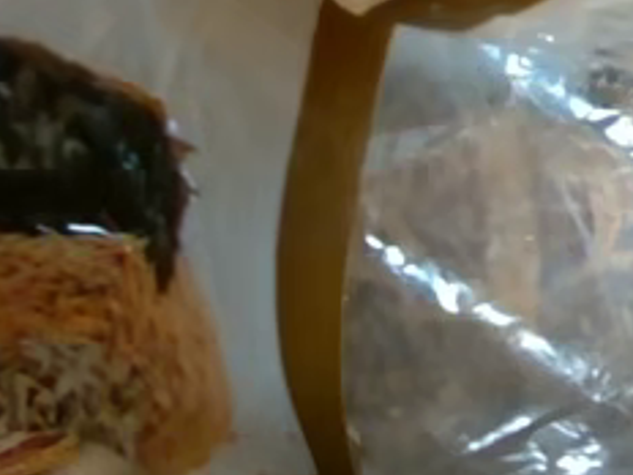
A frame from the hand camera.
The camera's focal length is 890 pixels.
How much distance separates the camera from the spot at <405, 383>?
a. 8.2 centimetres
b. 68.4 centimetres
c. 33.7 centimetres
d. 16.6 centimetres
a. 8.2 centimetres
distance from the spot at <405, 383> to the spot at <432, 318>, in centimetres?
0.7 centimetres
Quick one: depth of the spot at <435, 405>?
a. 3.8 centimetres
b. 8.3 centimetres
b. 8.3 centimetres
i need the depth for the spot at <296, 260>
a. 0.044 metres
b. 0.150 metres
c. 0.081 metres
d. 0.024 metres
c. 0.081 metres
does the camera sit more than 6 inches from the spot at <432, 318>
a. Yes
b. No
b. No
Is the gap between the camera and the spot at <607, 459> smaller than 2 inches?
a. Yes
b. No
b. No
